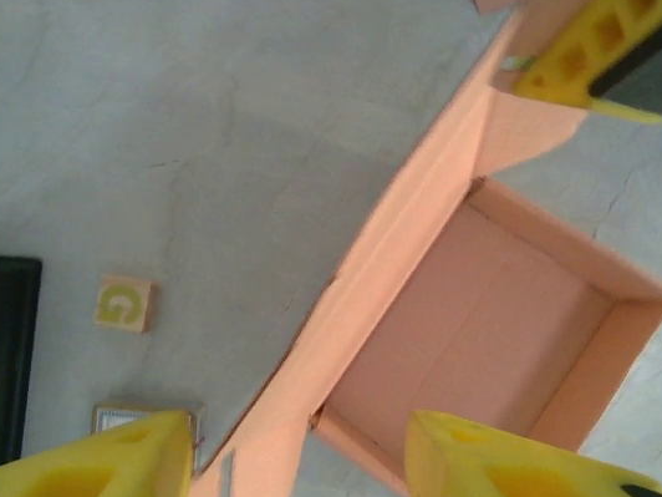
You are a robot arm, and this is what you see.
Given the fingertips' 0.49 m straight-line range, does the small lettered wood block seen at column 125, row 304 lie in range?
yep

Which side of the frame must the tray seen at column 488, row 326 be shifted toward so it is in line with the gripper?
left

